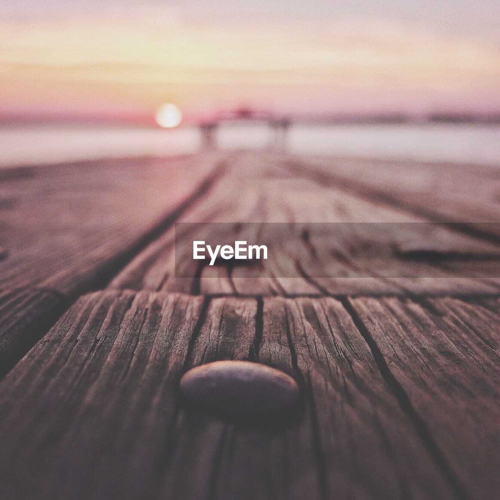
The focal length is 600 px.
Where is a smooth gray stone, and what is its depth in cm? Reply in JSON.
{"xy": [239, 387], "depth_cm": 12.3}
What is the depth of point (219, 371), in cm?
12.6
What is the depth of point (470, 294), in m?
0.16
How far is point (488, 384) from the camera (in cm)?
12.8
